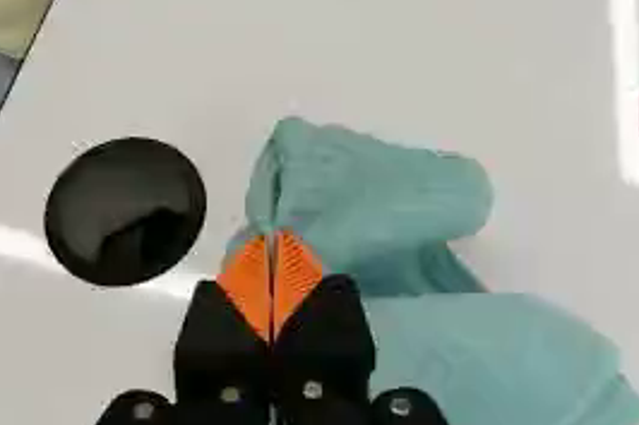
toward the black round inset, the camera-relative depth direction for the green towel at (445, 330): farther
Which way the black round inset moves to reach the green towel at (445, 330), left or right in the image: right.
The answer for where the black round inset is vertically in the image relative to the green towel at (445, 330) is up.
